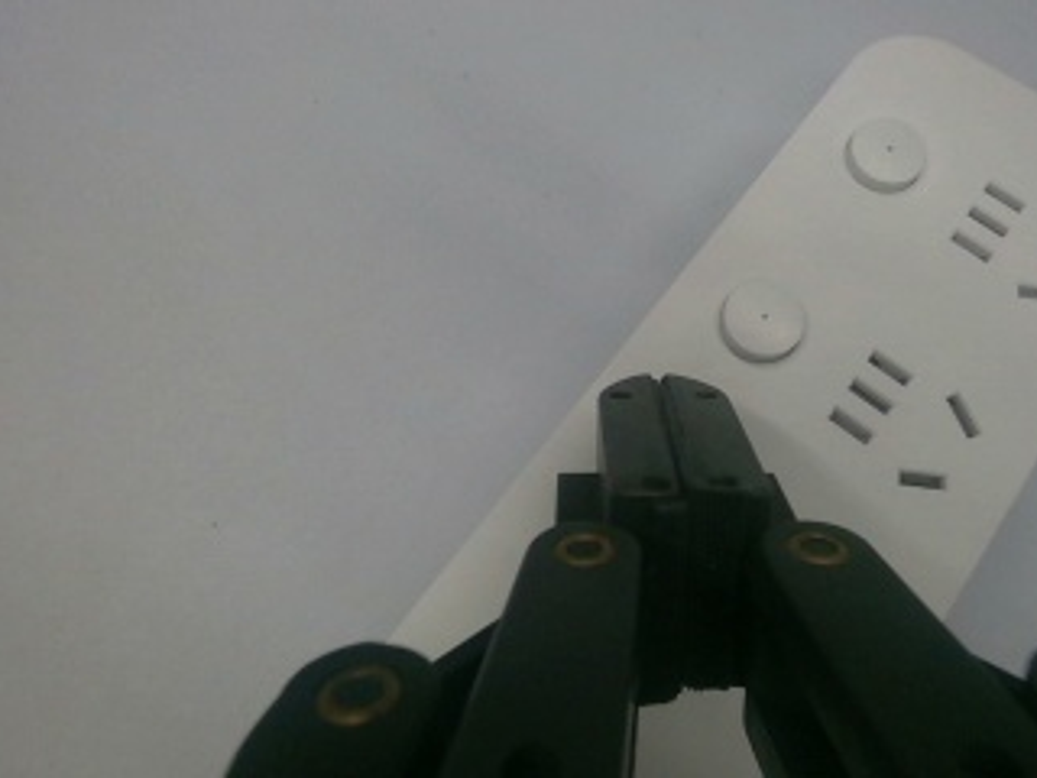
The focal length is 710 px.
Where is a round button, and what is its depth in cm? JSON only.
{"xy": [763, 322], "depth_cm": 11.8}
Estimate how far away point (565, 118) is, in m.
0.166
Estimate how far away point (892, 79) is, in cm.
13.4
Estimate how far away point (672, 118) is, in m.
0.166
